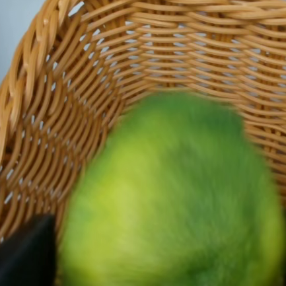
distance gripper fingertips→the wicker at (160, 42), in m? 0.105 metres
